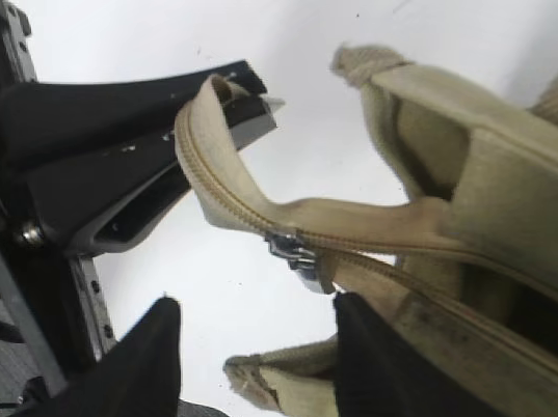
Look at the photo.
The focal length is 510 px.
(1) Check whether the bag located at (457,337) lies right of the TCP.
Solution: yes
